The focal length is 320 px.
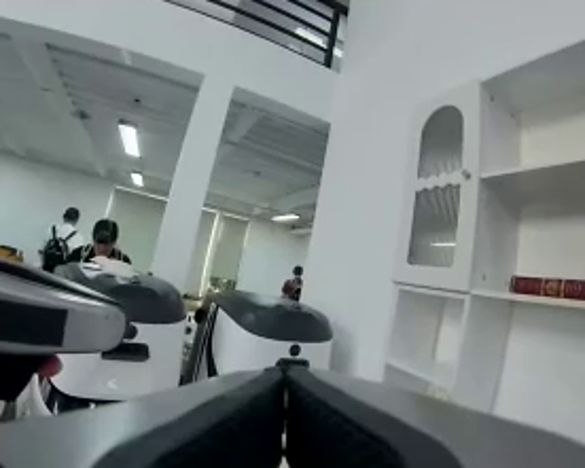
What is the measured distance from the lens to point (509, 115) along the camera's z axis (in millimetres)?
925

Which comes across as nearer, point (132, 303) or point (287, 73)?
point (132, 303)

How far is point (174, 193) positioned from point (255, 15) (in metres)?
1.816

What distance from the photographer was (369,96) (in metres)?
1.964

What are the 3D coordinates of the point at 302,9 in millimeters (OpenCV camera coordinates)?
(103, -2185, 2667)

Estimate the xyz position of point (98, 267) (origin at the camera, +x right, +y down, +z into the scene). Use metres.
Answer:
(-0.753, 0.141, 1.120)

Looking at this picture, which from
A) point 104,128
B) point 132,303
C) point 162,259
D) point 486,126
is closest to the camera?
point 486,126

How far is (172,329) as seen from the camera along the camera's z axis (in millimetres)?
1173

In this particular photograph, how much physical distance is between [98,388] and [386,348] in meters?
1.016

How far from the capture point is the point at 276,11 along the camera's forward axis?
2514 millimetres

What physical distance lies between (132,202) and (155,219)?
24.12 inches

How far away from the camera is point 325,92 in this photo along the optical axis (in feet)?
8.027

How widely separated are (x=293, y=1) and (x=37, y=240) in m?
6.271

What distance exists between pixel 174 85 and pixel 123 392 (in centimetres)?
263.3

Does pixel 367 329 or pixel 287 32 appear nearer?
pixel 367 329

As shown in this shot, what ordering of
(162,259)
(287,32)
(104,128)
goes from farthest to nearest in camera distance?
1. (104,128)
2. (287,32)
3. (162,259)

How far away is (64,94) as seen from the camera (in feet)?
9.627

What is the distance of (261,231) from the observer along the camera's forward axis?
19.271 ft

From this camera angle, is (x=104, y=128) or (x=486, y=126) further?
(x=104, y=128)

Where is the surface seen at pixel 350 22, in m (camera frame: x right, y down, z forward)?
(0.542, -1.917, 2.507)

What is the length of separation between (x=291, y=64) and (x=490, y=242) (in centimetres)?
210.0

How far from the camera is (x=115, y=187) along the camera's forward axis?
19.526ft

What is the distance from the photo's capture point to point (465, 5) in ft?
4.121
